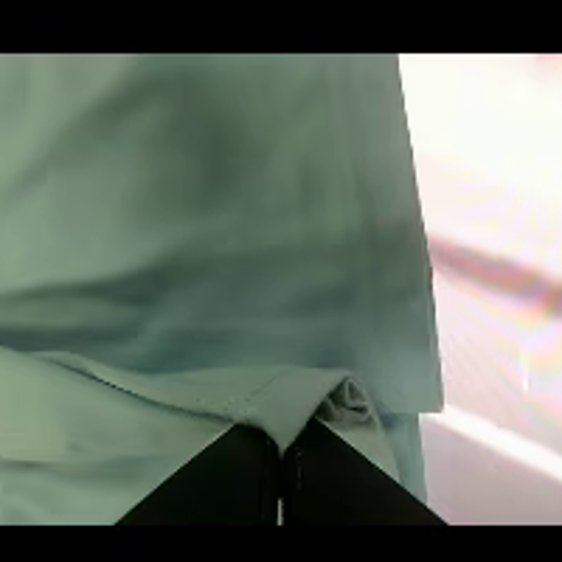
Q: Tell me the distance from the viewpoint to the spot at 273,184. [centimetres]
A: 20.0
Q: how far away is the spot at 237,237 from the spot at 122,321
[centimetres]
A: 5.3
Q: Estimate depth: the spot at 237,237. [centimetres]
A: 20.6
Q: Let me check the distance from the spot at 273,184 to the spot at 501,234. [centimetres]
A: 7.9
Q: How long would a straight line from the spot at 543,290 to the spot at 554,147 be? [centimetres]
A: 4.7
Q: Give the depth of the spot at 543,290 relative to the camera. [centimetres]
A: 22.2
